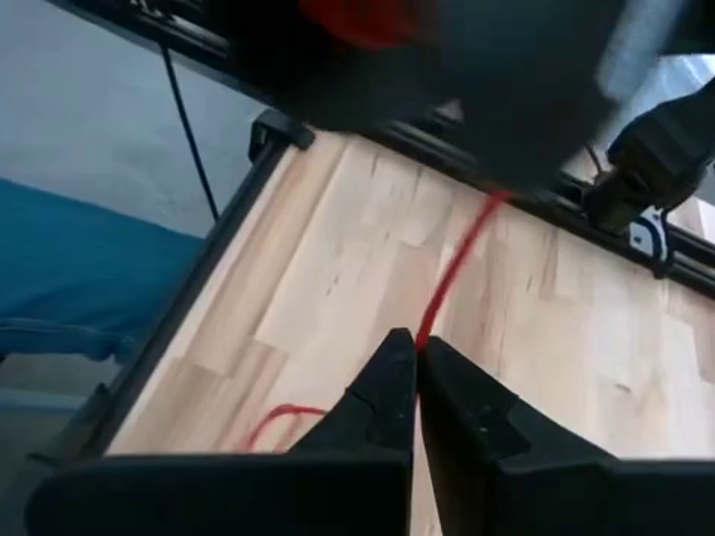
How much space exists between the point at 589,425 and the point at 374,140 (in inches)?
14.07

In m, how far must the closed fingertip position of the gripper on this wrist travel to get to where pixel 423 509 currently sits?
0.288

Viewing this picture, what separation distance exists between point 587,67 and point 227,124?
155.7cm

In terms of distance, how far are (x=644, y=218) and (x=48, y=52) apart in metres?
1.625

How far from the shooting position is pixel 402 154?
0.537 metres

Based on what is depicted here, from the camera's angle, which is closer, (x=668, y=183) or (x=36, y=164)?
(x=668, y=183)

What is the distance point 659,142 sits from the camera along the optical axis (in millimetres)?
449

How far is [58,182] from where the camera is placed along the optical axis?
122.7 cm

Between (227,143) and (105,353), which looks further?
(227,143)

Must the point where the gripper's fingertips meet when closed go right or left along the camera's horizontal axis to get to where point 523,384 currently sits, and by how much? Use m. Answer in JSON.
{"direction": "right", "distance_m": 0.136}

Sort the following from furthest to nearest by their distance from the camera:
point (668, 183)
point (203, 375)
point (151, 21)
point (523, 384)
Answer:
point (151, 21) → point (668, 183) → point (523, 384) → point (203, 375)

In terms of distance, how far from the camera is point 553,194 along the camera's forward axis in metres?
0.550

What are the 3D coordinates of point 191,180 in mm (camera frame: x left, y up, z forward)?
(459, 241, 1347)

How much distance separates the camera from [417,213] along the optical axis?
0.498 metres

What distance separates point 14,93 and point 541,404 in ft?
5.044

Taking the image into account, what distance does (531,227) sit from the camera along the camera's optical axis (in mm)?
539

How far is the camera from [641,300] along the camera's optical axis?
1.742 ft

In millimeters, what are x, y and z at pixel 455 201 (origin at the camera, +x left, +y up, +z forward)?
(-107, 72, 524)

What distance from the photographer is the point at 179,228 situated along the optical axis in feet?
4.128

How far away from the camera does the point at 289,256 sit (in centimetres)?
42.6

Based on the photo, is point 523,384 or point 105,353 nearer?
point 523,384

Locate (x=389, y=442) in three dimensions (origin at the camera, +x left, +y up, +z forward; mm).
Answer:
(-4, -22, 60)

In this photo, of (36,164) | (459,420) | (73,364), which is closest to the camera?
(459,420)

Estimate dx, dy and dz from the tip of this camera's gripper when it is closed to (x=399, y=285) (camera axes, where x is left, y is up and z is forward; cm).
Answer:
(-2.6, 0.3, 33.7)

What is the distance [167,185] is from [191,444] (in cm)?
112.1

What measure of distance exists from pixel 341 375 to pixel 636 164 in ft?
1.179

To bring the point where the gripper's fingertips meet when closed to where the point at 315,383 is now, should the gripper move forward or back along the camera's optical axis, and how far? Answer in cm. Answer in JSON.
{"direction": "forward", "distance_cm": 26.5}
